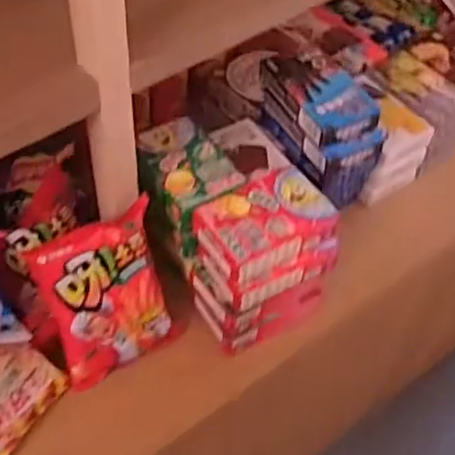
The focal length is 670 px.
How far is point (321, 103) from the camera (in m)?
0.828
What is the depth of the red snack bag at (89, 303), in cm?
76.5
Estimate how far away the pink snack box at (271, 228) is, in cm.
75.2
